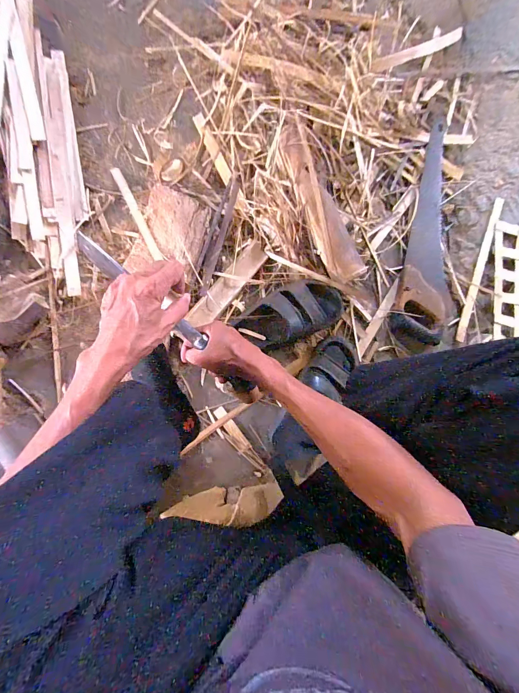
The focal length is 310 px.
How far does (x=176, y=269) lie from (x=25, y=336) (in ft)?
1.362

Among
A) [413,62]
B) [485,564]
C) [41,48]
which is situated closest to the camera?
[485,564]

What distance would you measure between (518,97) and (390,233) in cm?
46.7

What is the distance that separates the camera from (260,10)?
0.614 m

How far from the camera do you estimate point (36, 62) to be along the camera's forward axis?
0.577 m

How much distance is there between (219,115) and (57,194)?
13.57 inches

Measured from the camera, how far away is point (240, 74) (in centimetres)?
64.0

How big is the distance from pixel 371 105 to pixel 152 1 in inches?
19.09

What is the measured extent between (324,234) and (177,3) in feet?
1.859

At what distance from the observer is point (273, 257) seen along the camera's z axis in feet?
2.075

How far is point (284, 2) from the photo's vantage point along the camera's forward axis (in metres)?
0.635

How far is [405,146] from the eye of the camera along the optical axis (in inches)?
26.16

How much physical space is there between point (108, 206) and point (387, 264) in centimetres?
58.4

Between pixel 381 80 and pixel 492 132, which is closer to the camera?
pixel 381 80

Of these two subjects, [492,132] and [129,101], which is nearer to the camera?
[129,101]

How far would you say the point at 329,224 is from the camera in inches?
22.68

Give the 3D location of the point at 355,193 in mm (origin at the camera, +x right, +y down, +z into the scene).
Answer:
(201, -321, 652)

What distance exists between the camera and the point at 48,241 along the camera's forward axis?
570mm

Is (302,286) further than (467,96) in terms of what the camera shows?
No

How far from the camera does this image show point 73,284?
582mm

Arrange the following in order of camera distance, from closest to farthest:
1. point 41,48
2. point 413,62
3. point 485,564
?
point 485,564, point 41,48, point 413,62

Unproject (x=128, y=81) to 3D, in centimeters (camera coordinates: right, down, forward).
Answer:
(-26.1, -52.8, 62.0)

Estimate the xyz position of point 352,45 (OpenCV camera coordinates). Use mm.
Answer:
(189, -609, 630)
